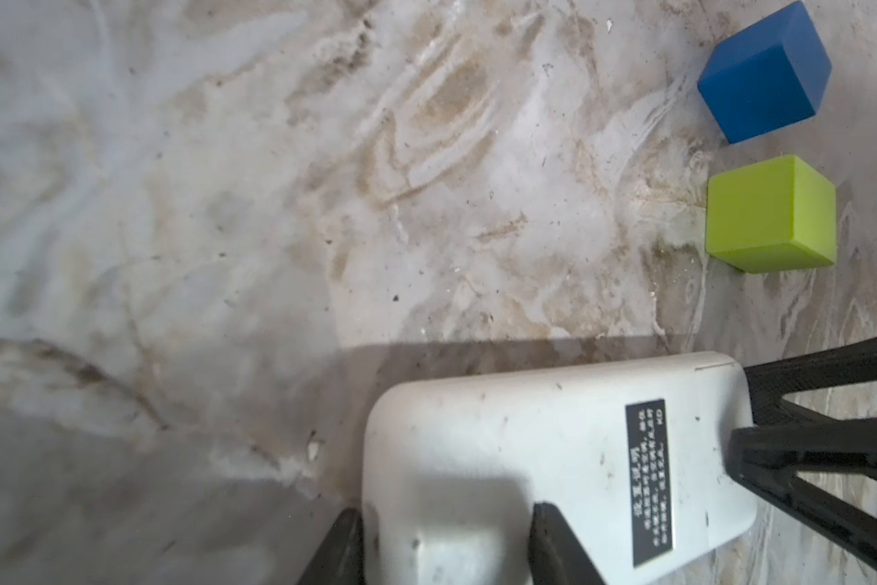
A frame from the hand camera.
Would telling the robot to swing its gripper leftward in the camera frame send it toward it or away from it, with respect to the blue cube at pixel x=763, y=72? Away from it
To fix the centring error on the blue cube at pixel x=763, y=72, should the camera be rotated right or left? Right
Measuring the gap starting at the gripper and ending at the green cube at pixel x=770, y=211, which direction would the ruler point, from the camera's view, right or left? Right
